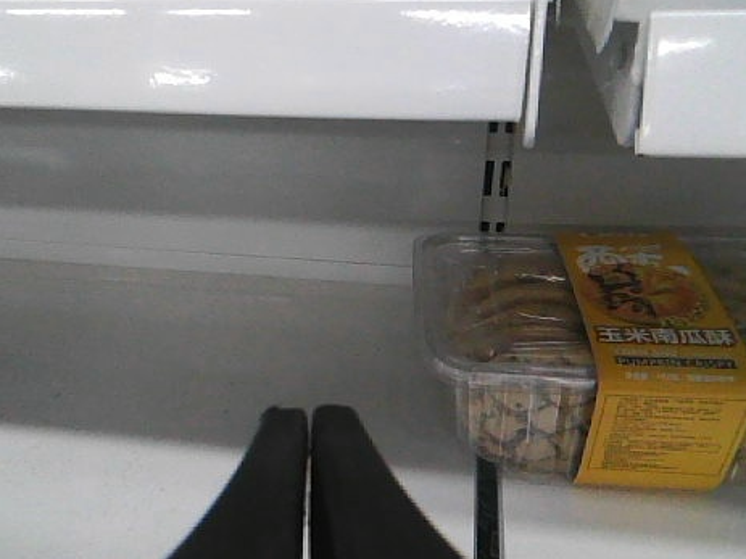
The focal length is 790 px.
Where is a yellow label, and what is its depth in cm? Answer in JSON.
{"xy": [679, 372], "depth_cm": 39.1}
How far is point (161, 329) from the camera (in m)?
0.608
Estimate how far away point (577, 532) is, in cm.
41.9
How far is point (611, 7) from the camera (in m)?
0.175
